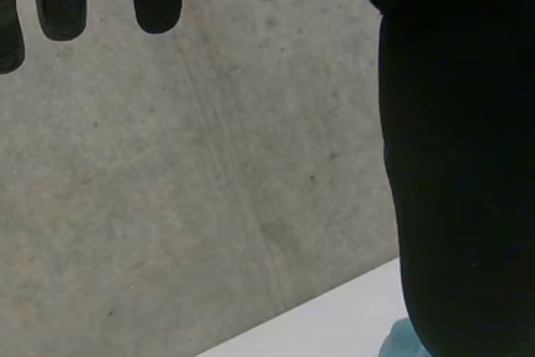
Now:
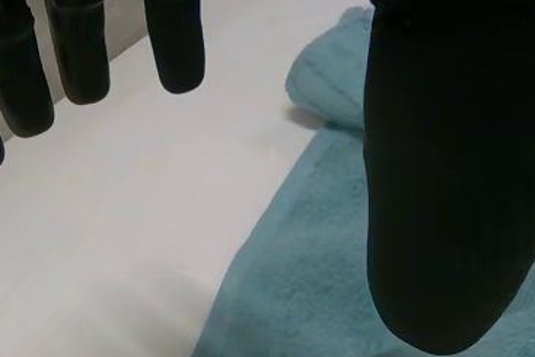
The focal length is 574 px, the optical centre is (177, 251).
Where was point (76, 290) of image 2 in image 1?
out of view
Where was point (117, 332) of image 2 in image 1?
out of view
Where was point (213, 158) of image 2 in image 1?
out of view
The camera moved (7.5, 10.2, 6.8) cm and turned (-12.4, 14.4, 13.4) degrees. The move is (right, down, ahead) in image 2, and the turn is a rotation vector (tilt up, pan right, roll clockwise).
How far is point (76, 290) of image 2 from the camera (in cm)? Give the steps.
Same point in image 1: out of view, so can't triangulate
Depth: about 41.2 cm
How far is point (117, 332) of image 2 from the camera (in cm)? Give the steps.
Same point in image 1: out of view, so can't triangulate
Depth: about 36.3 cm
